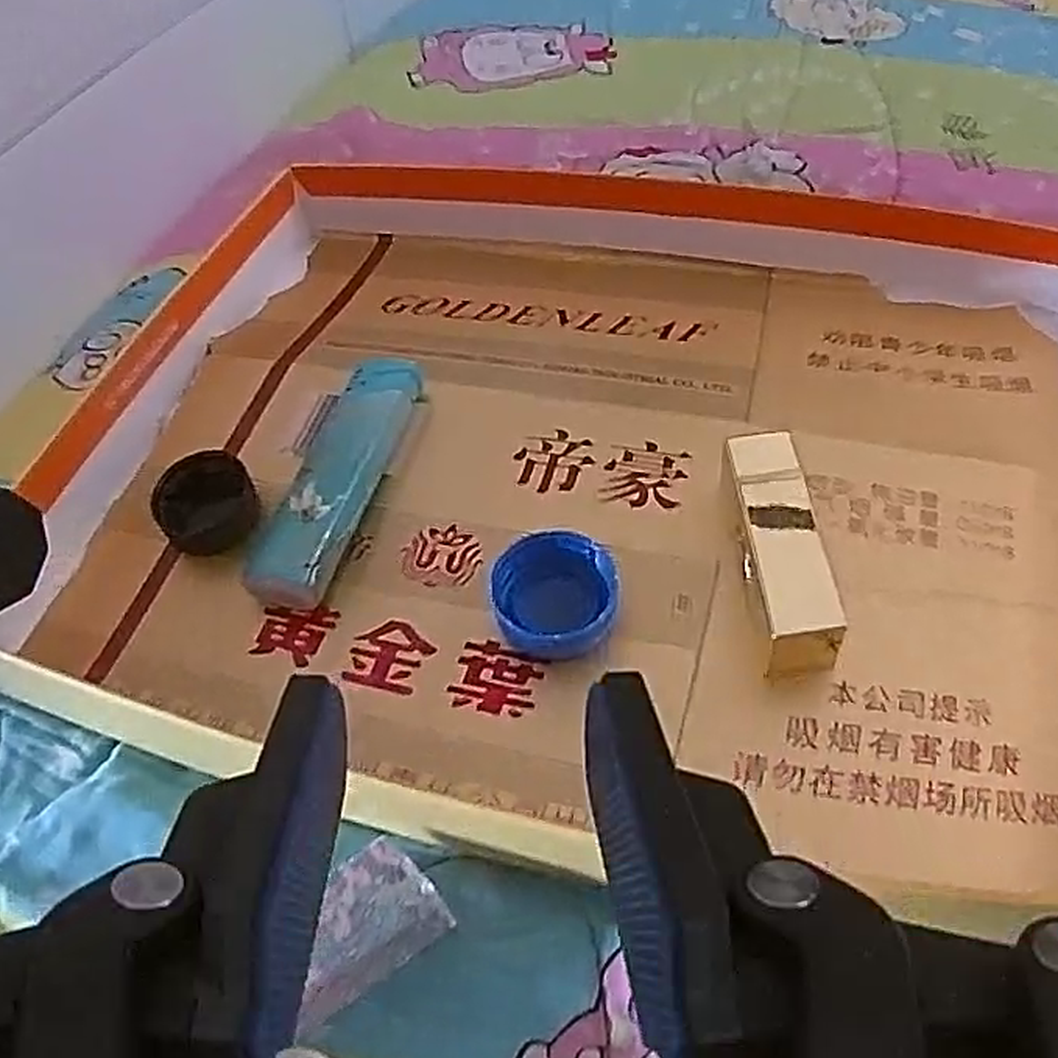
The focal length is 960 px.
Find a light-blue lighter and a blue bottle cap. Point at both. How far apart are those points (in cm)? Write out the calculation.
Light-blue lighter: pixel (296, 550), depth ≈ 24.4 cm
Blue bottle cap: pixel (557, 586), depth ≈ 23.4 cm
Difference across the image ≈ 6.7 cm
Depth difference = 24.4 − 23.4 = 1.0 cm
Distance = √(difference across the image² + depth difference²) = √(6.7² + 1.0²) = 6.8 cm
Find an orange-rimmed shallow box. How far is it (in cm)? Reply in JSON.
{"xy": [998, 740], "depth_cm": 18.8}
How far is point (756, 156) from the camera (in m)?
0.384
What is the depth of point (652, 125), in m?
0.419
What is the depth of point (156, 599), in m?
0.253
